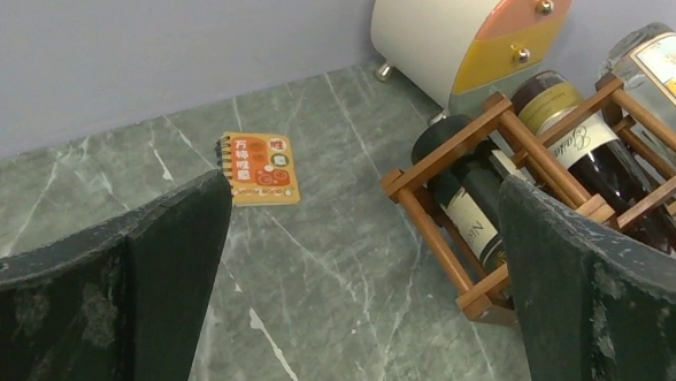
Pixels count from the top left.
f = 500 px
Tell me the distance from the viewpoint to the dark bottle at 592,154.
It's 486 mm away.
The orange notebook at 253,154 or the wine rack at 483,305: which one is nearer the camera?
The wine rack is nearer the lens.
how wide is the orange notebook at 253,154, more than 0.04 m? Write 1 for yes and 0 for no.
1
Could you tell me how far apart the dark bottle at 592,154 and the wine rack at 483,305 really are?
Roughly 224 mm in a straight line.
